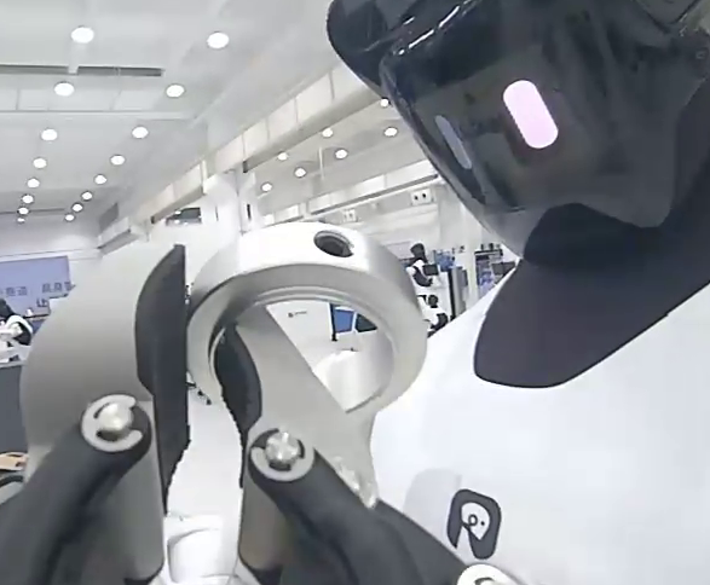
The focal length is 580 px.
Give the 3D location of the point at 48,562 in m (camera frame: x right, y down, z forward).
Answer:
(-0.036, 0.033, 0.063)

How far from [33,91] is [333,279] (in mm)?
8768

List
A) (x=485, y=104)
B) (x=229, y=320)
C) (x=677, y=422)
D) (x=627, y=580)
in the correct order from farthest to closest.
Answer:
(x=485, y=104) → (x=677, y=422) → (x=627, y=580) → (x=229, y=320)

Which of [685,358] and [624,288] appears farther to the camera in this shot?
[624,288]

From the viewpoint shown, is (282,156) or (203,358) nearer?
(203,358)

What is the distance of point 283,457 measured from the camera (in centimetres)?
8.6

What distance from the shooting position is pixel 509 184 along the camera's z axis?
0.354m

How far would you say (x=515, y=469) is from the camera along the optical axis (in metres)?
0.311

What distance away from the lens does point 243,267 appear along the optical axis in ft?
0.367

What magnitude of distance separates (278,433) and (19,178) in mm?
8973

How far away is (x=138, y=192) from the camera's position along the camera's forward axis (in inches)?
332.95

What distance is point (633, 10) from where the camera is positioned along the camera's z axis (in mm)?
290

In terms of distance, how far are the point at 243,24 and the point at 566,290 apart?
791.5 centimetres

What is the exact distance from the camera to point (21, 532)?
63 millimetres

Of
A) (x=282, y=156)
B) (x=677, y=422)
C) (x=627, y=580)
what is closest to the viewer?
(x=627, y=580)

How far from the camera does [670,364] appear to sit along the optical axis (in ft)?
1.013

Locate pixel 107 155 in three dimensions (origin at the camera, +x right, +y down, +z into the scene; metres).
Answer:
(-3.643, -2.091, 8.153)

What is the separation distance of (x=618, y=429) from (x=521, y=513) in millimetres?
58

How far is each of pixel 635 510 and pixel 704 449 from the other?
39 millimetres

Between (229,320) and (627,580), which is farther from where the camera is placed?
(627,580)

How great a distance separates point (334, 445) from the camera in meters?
0.093

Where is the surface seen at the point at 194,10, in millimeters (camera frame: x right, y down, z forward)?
(-1904, -3470, 6846)

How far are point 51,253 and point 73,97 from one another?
2254mm
